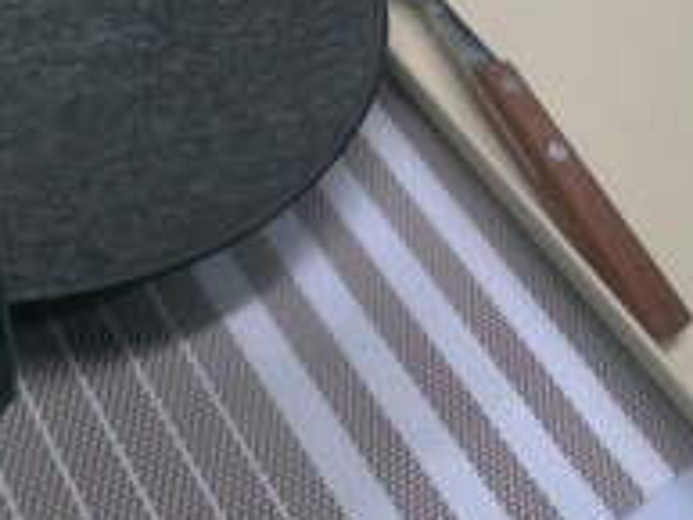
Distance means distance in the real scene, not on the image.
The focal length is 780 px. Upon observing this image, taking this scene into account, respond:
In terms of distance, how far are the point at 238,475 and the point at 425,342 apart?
6.0cm

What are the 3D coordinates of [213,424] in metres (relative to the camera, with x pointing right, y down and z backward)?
(-0.032, 0.040, -0.185)

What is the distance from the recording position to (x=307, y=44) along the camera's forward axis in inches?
9.12

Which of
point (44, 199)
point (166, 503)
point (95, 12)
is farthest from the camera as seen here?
point (95, 12)

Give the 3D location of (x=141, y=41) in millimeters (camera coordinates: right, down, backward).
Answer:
(-60, -64, -233)

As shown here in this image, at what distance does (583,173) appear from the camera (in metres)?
0.228

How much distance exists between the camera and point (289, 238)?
0.710 feet

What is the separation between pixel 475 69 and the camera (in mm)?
246

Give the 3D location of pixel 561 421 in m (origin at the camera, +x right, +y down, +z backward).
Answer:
(0.056, 0.042, -0.200)

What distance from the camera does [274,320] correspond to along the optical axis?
7.97 inches

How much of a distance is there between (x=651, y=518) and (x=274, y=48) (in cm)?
16.5

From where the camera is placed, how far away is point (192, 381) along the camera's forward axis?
7.49 inches

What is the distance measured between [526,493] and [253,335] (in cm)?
7.9

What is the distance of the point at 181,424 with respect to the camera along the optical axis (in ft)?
0.604

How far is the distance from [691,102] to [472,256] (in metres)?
0.106

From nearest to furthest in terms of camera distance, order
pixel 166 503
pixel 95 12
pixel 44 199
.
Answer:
pixel 166 503 < pixel 44 199 < pixel 95 12

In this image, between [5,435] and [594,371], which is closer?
[5,435]

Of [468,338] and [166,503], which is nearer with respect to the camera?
[166,503]

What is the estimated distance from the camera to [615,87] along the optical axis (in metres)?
0.264

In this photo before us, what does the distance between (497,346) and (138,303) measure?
0.312 ft

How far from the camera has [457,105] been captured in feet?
0.814

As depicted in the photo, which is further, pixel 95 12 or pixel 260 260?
pixel 95 12

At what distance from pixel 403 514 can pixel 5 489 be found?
0.090 meters
